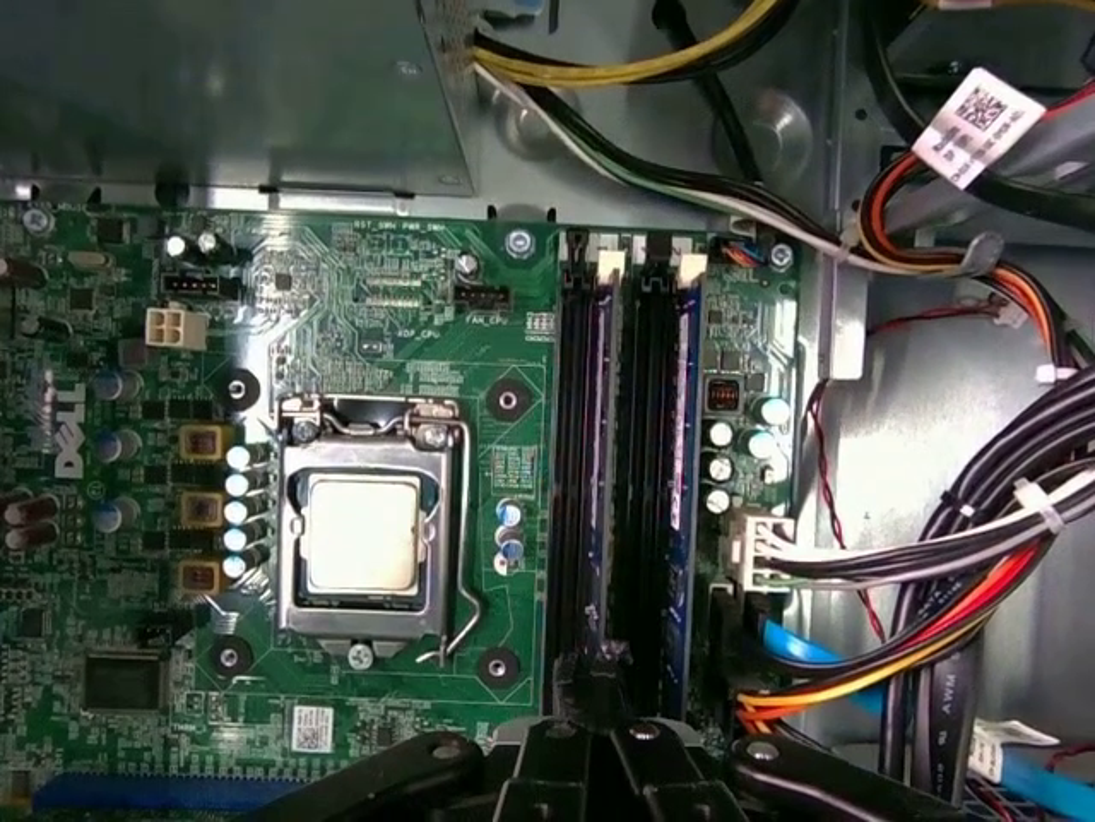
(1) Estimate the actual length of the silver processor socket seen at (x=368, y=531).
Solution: 7.1 cm or so.
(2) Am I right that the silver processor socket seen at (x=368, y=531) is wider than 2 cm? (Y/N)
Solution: Y
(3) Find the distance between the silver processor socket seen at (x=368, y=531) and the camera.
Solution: Estimated at 18.4 cm.
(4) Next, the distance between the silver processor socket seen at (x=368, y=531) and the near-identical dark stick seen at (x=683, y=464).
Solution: About 8.6 cm, straight-line.
